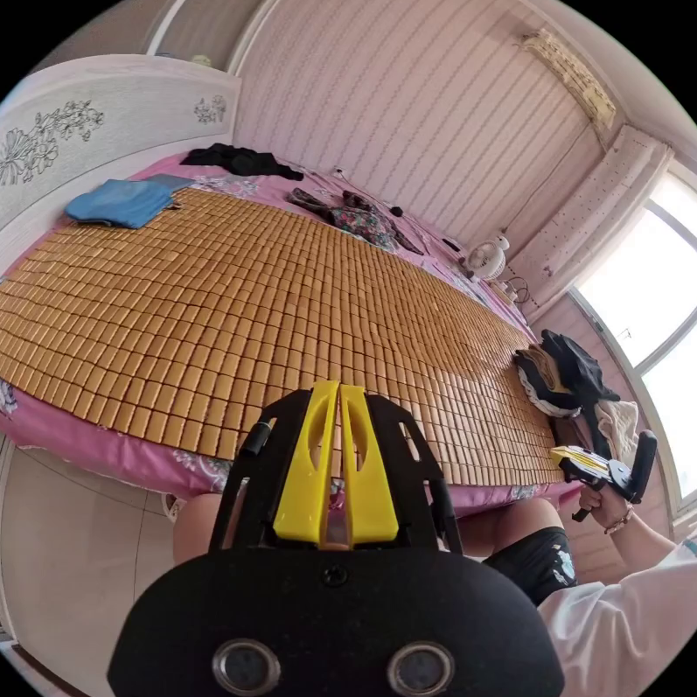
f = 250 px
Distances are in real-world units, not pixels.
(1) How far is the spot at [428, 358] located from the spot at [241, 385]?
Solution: 399 mm
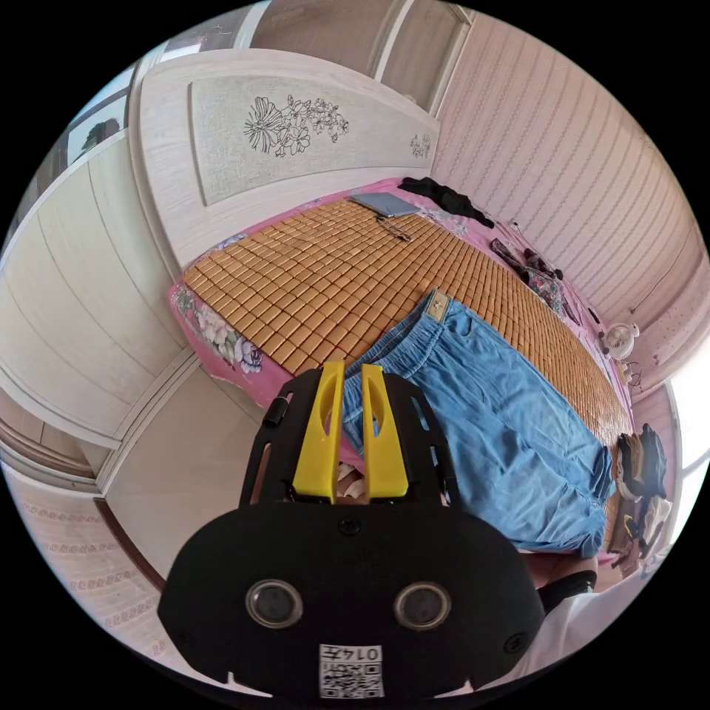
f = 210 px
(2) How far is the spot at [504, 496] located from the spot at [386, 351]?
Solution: 308 mm
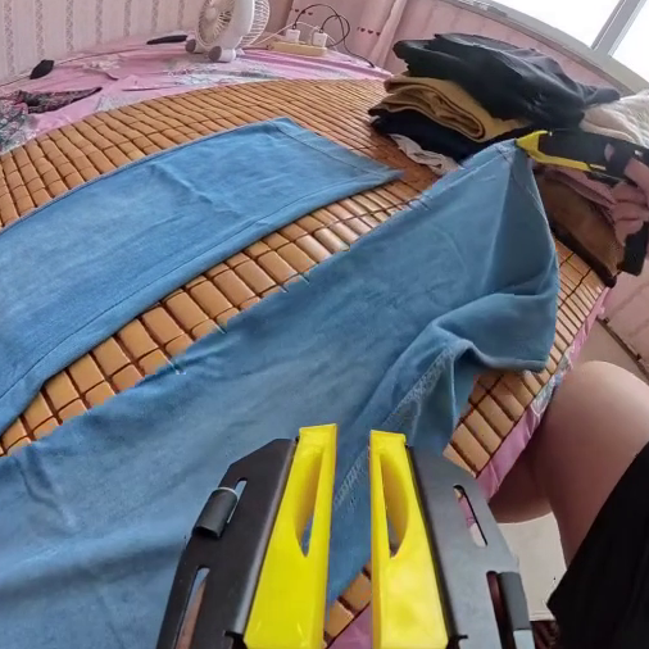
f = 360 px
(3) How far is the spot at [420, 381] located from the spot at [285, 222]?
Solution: 214 mm
